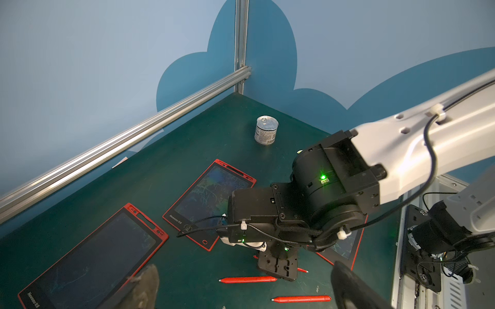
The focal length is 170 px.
Along the camera's viewing axis, the stylus near (322, 297) is thirty-four centimetres out.
To grasp the can, the gripper must open about seven centimetres.
The camera is separated from the can by fifty-six centimetres.
